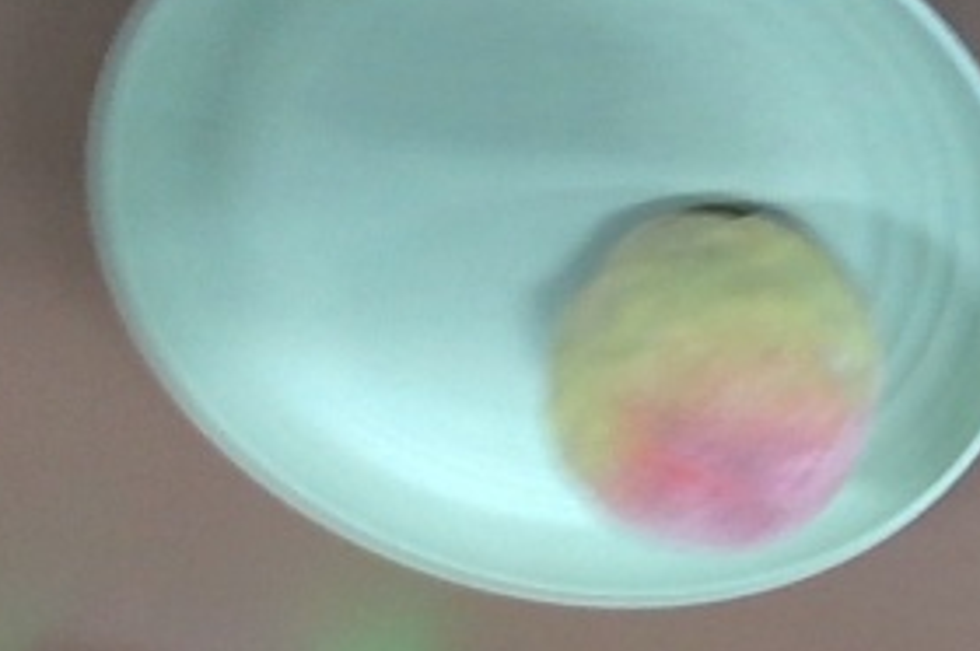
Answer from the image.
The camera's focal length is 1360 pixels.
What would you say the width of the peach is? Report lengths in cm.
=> ~7.5 centimeters
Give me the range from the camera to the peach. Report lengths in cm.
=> ~29.3 centimeters
